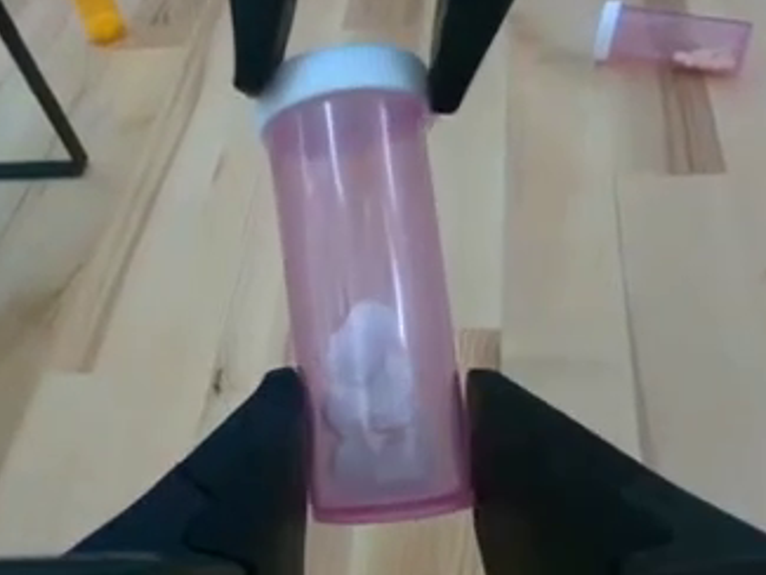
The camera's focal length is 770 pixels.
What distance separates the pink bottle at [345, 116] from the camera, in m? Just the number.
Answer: 0.103
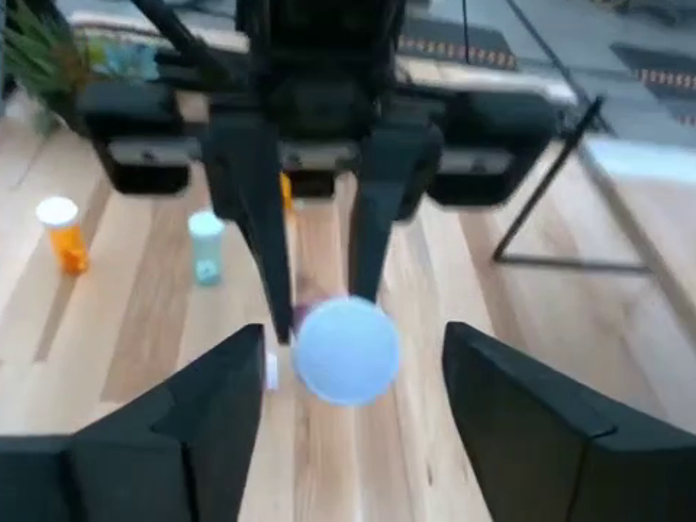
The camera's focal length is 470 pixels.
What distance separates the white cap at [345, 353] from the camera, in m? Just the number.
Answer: 0.113
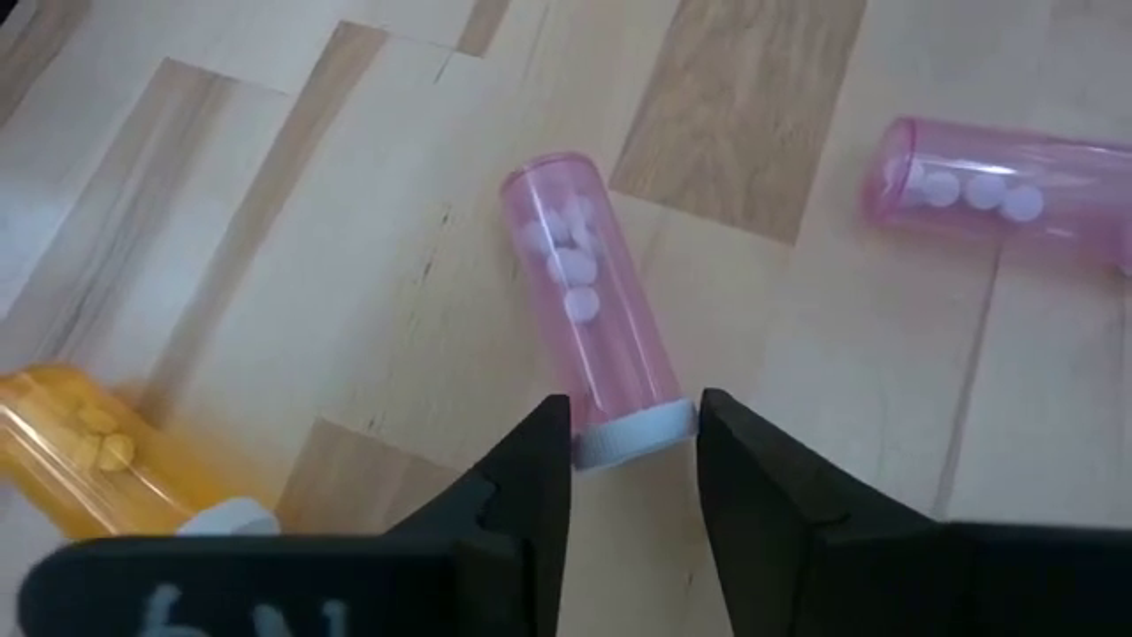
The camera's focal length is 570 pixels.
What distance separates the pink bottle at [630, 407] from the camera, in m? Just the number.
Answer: 0.113
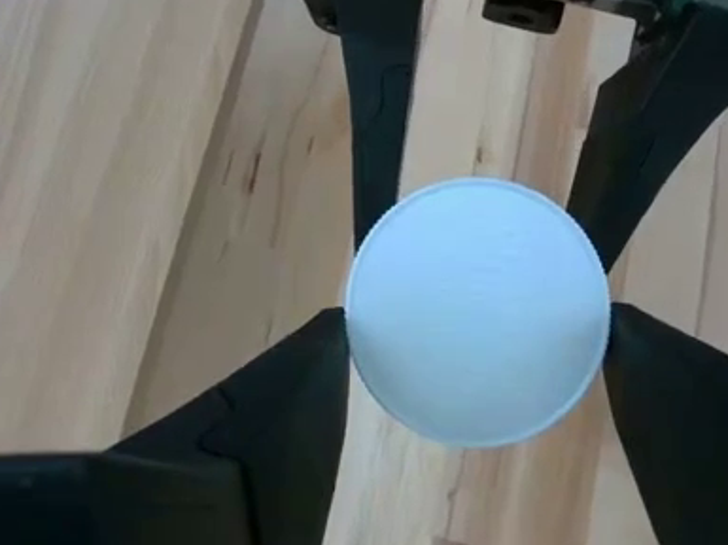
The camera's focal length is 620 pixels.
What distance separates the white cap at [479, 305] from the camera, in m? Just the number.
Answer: 0.100
